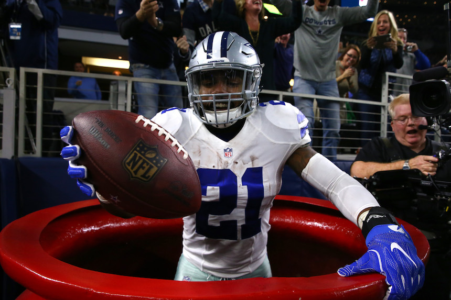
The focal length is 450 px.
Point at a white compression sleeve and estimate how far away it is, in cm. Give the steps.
Position in the image: (338, 187)
Opposite edges: (308, 163), (364, 208)
Size in the image = √((364 − 308)² + (208 − 163)²) = 72 px
Physical size ≈ 18.9 cm
Depth = focal length × physical size / size in the image = 450 × 18.9 / 72 = 118.1 cm
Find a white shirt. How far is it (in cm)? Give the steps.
Position in the image: (235, 184)
Opposite edges: (215, 275), (259, 104)
Size in the image = √((259 − 215)² + (275 − 104)²) = 177 px
Physical size ≈ 49.6 cm
Depth = focal length × physical size / size in the image = 450 × 49.6 / 177 = 126.1 cm
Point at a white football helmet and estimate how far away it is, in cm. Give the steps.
Position in the image: (224, 78)
Opposite edges: (219, 126), (228, 31)
Size in the image = √((228 − 219)² + (126 − 31)²) = 95 px
Physical size ≈ 27.2 cm
Depth = focal length × physical size / size in the image = 450 × 27.2 / 95 = 128.8 cm
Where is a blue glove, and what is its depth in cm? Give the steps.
Position in the image: (390, 261)
Opposite edges: (366, 237), (419, 288)
Size in the image = √((419 − 366)² + (288 − 237)²) = 74 px
Physical size ≈ 15.1 cm
Depth = focal length × physical size / size in the image = 450 × 15.1 / 74 = 91.8 cm
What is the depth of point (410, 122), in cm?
206.9
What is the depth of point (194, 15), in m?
2.440
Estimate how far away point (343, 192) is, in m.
1.146
